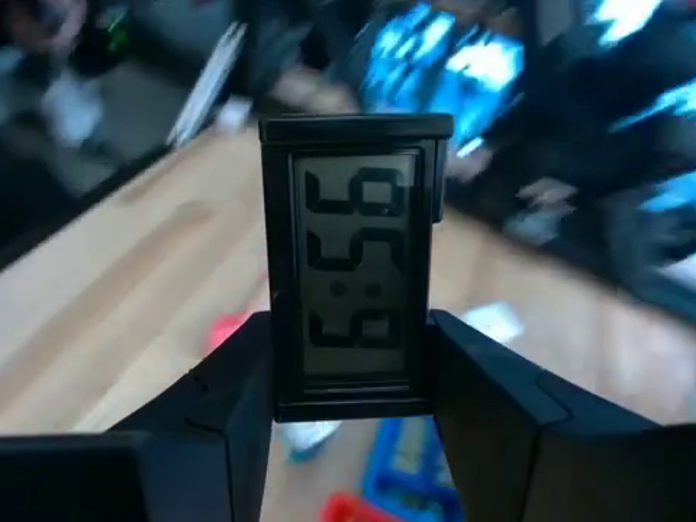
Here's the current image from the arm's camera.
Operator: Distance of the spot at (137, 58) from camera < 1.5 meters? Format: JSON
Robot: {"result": true}
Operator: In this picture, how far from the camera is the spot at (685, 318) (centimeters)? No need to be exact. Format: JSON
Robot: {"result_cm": 59}
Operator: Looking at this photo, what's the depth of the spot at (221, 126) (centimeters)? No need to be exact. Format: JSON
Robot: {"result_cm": 60}
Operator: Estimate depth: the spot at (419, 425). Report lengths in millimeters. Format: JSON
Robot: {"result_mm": 358}
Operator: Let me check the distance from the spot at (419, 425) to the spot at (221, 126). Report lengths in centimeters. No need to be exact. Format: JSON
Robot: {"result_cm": 44}
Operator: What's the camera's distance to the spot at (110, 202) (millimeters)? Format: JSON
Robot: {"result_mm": 456}
